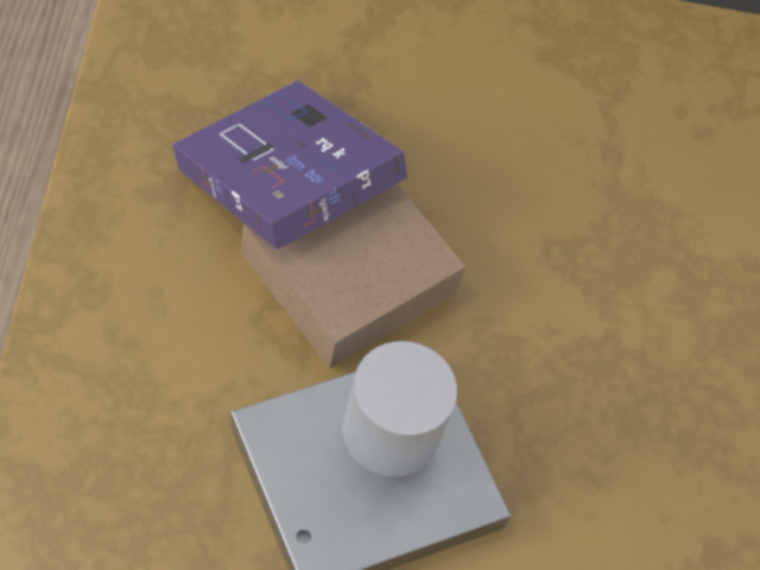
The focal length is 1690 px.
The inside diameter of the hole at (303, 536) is 0.7 centimetres.
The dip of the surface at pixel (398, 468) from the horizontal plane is 90 degrees.
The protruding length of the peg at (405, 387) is 4.5 centimetres.
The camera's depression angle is 59 degrees.
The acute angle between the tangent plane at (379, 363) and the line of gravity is 90 degrees.
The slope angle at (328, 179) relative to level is 25 degrees.
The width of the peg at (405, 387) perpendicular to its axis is 4.4 centimetres.
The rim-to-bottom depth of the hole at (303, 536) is 0.5 centimetres.
